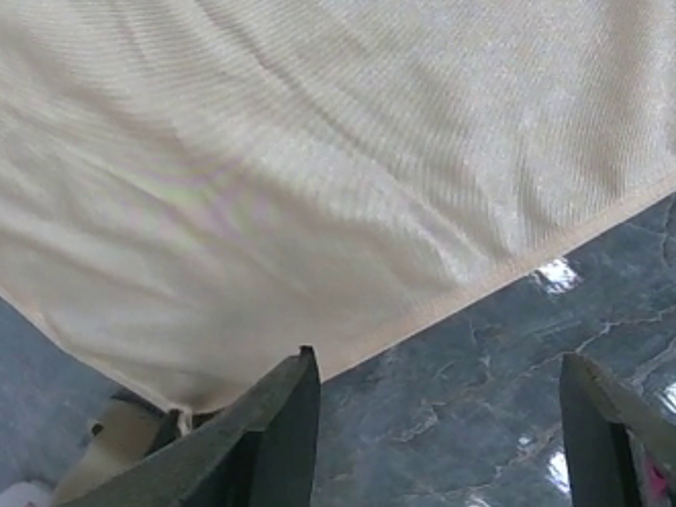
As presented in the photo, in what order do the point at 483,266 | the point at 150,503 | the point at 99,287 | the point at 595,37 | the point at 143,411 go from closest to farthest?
1. the point at 150,503
2. the point at 595,37
3. the point at 483,266
4. the point at 99,287
5. the point at 143,411

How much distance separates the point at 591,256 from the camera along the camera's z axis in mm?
230

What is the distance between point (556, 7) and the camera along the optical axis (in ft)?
0.607

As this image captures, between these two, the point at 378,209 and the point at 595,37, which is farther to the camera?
the point at 378,209

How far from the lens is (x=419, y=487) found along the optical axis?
0.373 m

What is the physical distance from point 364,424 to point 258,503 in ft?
0.856

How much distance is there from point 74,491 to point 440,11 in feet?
1.182

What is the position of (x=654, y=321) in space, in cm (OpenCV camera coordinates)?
(9.7, 2.1, 23.5)

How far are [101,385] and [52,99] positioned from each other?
0.206 m

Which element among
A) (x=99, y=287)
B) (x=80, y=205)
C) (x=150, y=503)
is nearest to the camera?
(x=150, y=503)

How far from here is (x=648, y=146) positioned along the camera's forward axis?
0.645 feet

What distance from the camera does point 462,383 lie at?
30.3 cm

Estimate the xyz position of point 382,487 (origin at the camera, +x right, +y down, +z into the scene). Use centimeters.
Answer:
(2.3, 11.4, 39.1)

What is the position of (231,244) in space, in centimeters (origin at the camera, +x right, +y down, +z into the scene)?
(-3.9, -0.3, 31.3)

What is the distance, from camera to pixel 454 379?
304 millimetres

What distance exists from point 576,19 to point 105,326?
0.296m

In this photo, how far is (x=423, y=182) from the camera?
0.799 feet

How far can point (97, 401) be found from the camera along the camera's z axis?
19.00 inches

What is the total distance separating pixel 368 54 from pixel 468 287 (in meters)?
0.087

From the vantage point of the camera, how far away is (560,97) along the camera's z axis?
0.201 meters

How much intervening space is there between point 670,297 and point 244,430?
0.162 metres

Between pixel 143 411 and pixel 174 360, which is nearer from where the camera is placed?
pixel 174 360

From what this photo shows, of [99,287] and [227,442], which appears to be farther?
[99,287]
